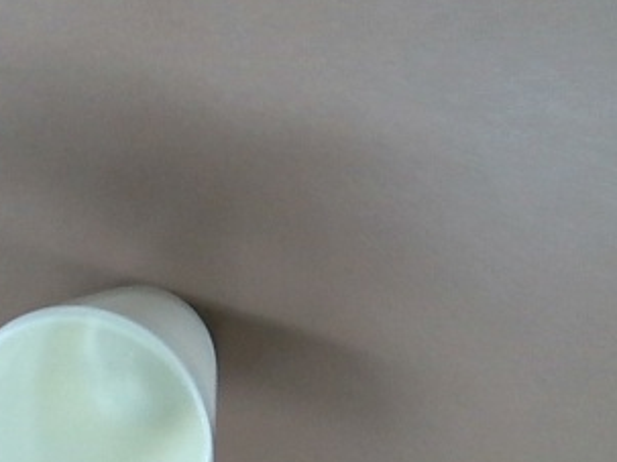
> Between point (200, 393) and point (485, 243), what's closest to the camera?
Point (200, 393)
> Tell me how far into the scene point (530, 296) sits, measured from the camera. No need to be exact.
29 centimeters
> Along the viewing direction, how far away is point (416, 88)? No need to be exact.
28 centimeters
